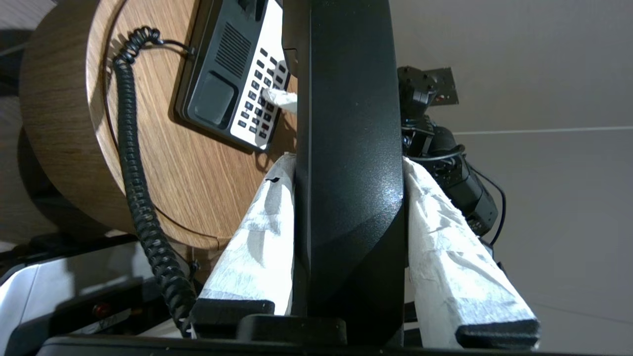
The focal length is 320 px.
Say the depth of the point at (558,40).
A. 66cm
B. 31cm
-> A
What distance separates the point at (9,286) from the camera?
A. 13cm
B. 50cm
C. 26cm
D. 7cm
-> B
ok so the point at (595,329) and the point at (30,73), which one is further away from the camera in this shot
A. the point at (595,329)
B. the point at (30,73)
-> A
